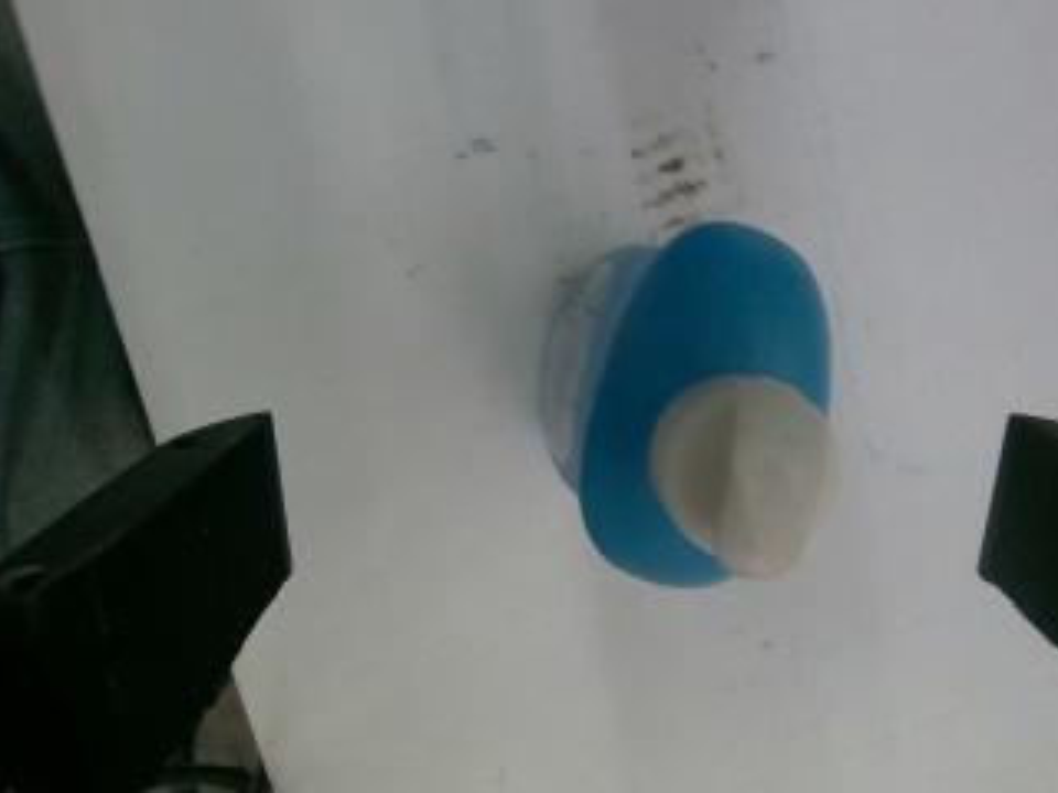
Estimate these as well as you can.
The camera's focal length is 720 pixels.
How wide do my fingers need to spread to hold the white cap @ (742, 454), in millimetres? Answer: 32mm or so.
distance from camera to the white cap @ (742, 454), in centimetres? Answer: It's roughly 11.9cm from the lens.
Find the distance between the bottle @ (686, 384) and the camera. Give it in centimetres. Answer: Somewhere near 14.1cm.
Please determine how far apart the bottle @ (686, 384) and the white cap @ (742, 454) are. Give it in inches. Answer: My estimate is 1.0in.
